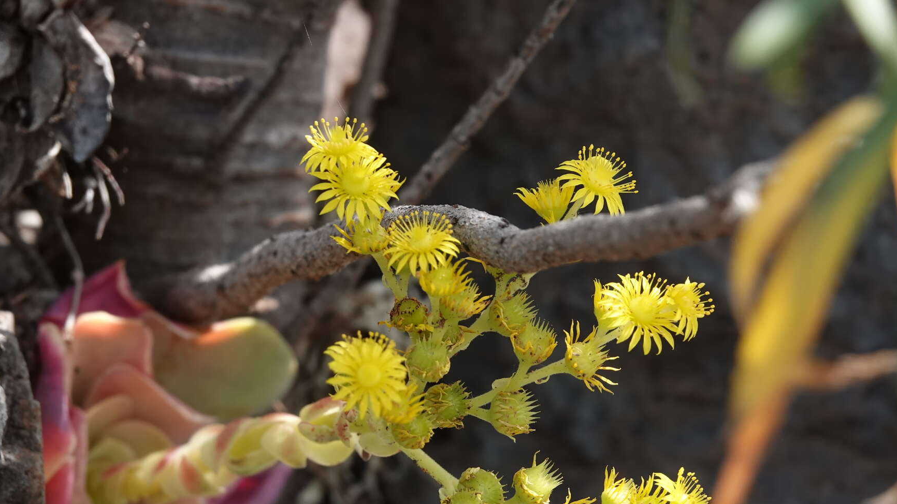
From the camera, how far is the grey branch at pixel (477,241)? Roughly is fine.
Approximately 0.39 meters
